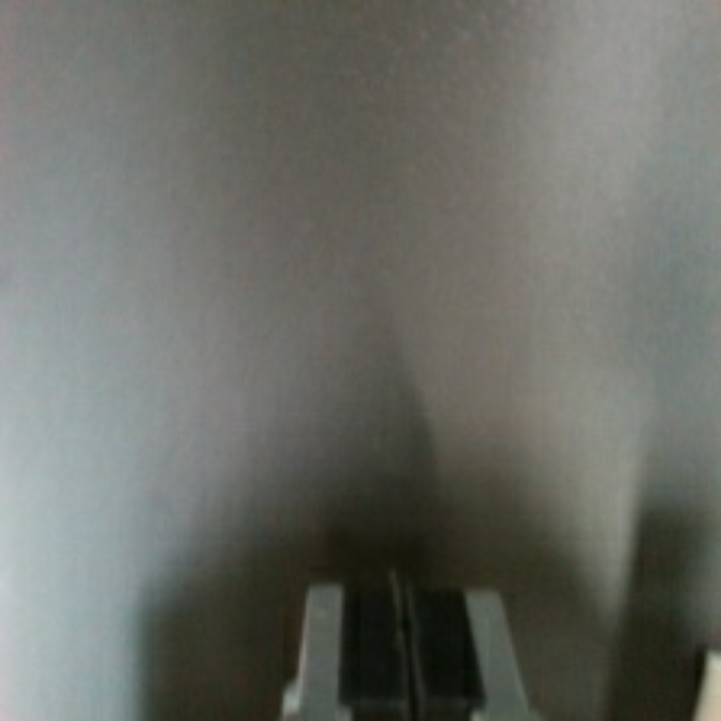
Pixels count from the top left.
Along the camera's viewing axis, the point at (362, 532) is 3.8 in out.
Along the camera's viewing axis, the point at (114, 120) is 3.1 in out.
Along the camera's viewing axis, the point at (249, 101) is 3.1 in out.
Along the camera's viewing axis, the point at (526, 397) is 3.6 in out.
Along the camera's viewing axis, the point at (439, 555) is 3.8 in out.
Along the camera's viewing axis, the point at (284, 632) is 3.9 in out.
